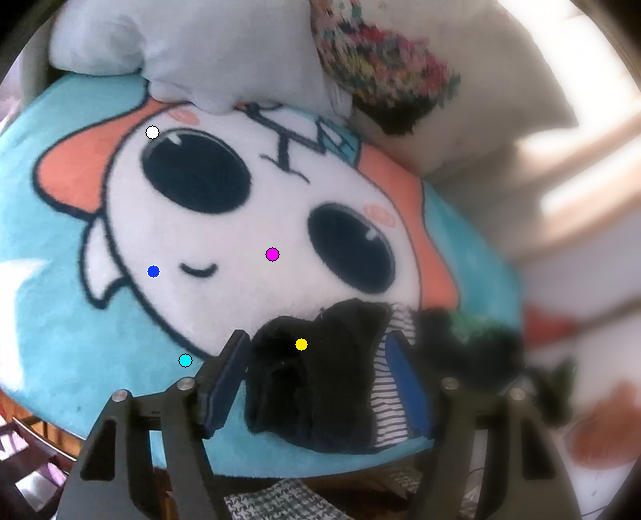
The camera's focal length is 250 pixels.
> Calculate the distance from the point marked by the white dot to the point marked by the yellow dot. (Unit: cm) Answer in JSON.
{"value_cm": 22.1}
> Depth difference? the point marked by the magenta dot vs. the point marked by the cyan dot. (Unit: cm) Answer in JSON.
{"value_cm": 6.0}
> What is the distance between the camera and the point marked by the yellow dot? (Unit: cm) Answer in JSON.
{"value_cm": 12.6}
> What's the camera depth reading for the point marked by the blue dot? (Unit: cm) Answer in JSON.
{"value_cm": 13.7}
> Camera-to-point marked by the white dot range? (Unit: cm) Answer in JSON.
{"value_cm": 16.3}
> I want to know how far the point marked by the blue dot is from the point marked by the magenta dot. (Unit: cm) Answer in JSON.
{"value_cm": 9.2}
